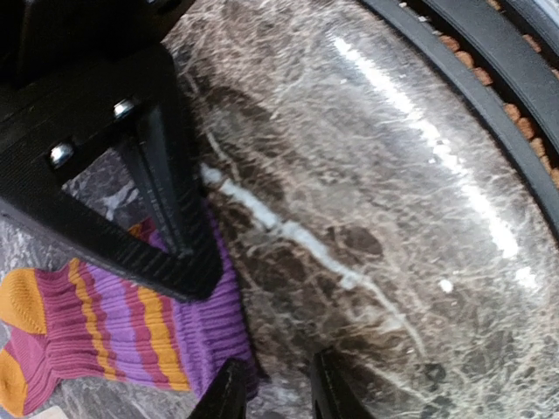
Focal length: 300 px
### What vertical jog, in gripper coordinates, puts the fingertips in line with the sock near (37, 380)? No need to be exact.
It's 10 cm down.

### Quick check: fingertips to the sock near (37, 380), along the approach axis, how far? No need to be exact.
Something like 3 cm.

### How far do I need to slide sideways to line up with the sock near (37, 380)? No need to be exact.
Around 19 cm left.

